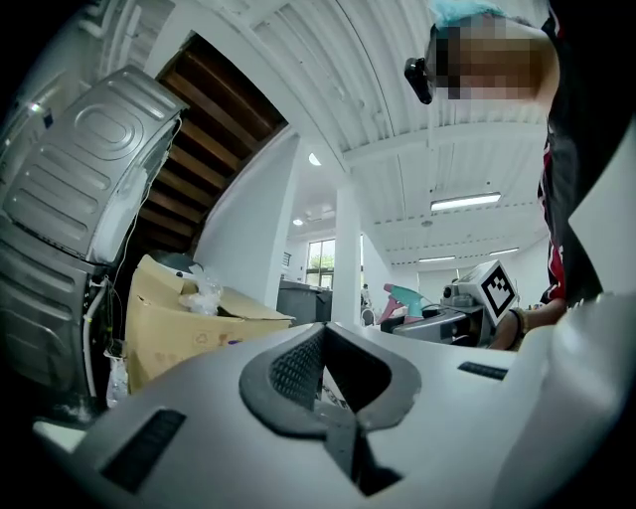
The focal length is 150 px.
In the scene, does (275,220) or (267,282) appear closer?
(267,282)

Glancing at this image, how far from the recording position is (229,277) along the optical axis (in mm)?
1036

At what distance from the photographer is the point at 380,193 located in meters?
2.272

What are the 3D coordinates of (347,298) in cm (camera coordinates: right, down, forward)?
(28.5, 44.1, 141.3)

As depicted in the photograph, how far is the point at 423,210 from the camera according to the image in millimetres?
2456

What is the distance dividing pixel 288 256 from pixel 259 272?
11.531 feet

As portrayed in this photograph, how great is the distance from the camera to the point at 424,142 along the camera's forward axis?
113.2 cm

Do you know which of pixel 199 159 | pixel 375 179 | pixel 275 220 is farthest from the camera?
pixel 375 179

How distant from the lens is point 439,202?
5.791 ft

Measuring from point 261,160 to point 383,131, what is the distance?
4.592ft

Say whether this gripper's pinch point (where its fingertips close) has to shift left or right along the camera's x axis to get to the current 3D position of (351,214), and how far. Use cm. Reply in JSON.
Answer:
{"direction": "right", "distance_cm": 37.5}

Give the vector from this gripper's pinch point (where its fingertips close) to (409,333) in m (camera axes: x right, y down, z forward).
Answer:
(0.098, 0.039, 0.036)

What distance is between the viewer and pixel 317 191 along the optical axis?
2.913 meters

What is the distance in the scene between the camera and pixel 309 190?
2903 millimetres

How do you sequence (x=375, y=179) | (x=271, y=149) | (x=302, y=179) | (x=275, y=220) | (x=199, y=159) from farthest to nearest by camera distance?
(x=302, y=179) > (x=375, y=179) > (x=271, y=149) > (x=199, y=159) > (x=275, y=220)

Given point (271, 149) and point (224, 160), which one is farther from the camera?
point (271, 149)

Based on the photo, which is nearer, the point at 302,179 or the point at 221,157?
the point at 221,157

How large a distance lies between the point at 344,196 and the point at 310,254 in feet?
9.807

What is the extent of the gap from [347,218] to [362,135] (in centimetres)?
98.2

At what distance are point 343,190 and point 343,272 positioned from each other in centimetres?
106.1

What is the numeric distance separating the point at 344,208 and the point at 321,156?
646mm

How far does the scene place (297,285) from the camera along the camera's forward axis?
1.134m

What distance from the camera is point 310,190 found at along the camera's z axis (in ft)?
9.514

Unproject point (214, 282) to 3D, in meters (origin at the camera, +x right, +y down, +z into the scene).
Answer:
(-0.397, 0.112, 0.502)

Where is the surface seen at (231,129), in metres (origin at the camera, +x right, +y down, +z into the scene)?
(-0.805, -1.150, 1.036)

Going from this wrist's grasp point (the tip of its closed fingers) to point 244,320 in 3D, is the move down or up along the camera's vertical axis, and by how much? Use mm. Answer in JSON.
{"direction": "down", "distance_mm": 158}

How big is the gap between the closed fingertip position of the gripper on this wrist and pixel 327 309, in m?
1.609
